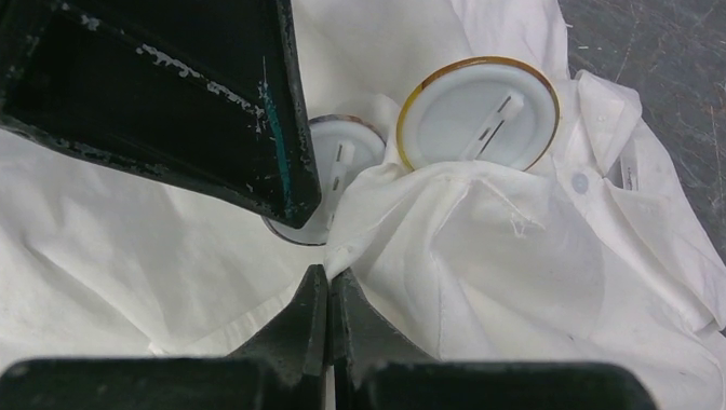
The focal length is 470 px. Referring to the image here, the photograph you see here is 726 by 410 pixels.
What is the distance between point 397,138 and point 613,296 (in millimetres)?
178

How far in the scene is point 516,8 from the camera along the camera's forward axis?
279mm

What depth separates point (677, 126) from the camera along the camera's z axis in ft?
1.114

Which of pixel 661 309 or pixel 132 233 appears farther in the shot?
pixel 661 309

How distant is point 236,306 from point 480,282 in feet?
0.367

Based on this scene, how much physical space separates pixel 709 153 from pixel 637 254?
0.130 metres

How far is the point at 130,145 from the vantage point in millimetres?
95

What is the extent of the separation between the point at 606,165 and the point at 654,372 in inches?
4.49

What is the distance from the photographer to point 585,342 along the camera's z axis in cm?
21.6

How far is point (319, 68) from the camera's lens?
7.91 inches

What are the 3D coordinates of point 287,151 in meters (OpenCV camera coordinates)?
(-0.020, -0.014, 0.120)

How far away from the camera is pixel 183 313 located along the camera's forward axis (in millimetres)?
203

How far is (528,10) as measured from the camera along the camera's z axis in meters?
0.282

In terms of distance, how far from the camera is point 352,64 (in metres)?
0.196

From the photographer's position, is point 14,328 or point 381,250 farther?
point 14,328

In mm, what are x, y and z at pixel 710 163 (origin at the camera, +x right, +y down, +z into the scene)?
(238, -28, 333)

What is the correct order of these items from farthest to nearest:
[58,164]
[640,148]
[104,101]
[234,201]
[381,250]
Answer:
1. [640,148]
2. [58,164]
3. [381,250]
4. [234,201]
5. [104,101]

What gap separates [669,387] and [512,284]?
4.67 inches

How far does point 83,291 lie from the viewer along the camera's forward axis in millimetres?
193

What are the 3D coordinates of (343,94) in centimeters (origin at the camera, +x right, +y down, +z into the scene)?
(-0.9, -4.6, 19.4)

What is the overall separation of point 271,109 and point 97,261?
13.7 centimetres

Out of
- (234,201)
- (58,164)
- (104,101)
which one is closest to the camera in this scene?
(104,101)
